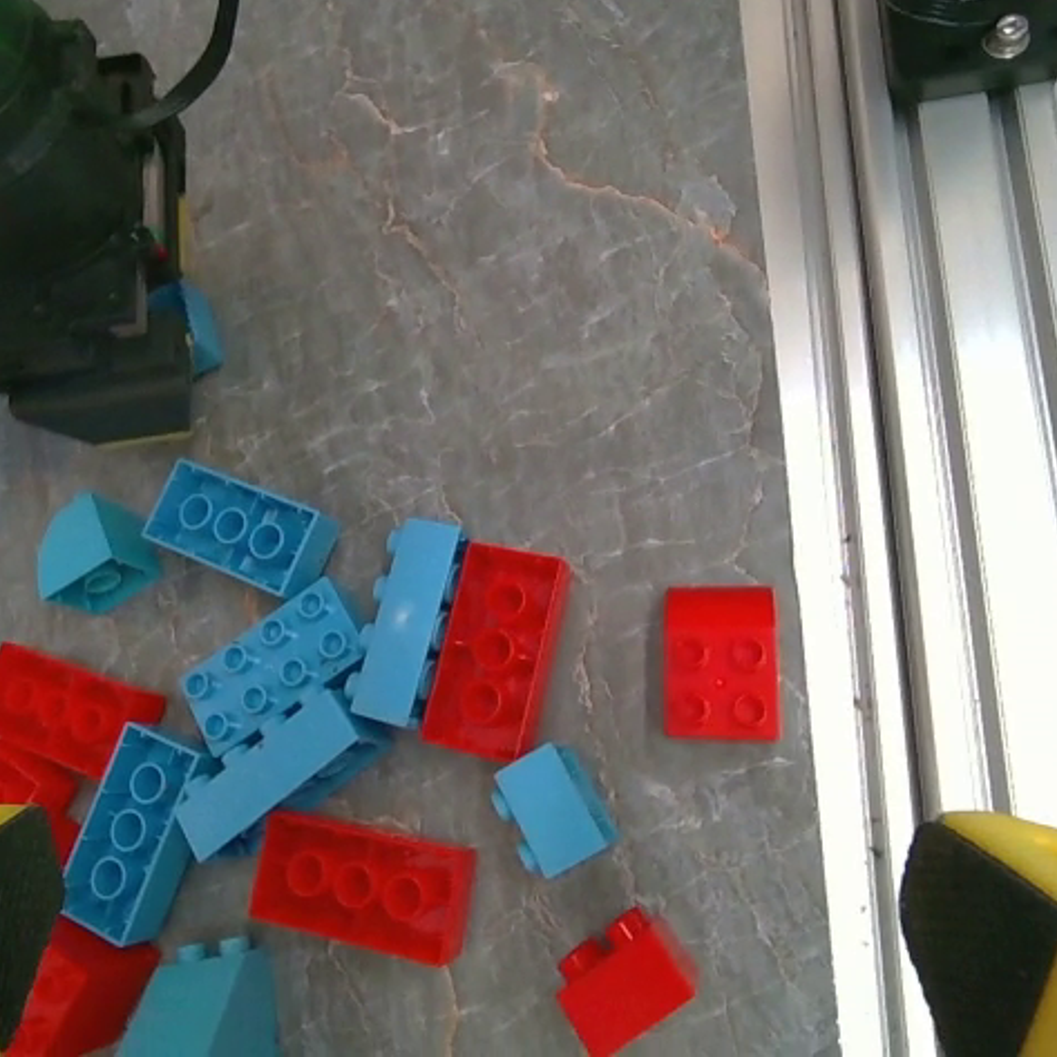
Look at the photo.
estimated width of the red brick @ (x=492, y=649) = 3.5 centimetres.
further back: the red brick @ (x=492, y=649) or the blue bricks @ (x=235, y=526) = The blue bricks.
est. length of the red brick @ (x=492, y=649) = 6.4 centimetres.
